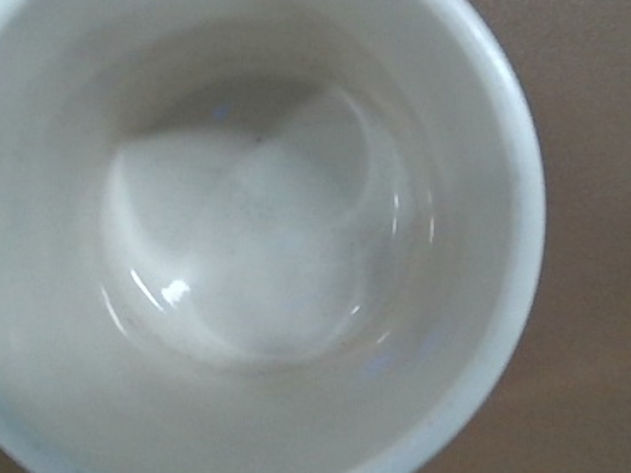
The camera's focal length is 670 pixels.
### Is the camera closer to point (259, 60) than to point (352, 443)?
No

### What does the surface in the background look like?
A plain brown surface

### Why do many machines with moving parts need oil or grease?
It reduces friction and wear between parts that rub against each other.

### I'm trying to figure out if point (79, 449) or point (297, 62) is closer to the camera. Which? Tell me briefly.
The nearer to the camera, of point (79, 449) and point (297, 62), is point (79, 449).

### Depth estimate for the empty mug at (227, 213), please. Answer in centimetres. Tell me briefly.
The z-distance from the camera to the empty mug at (227, 213) is 16.8 cm.

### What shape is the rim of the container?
Round

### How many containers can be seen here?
Just one

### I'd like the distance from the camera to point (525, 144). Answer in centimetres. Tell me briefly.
Along the camera's viewing axis, point (525, 144) is 9.7 cm out.

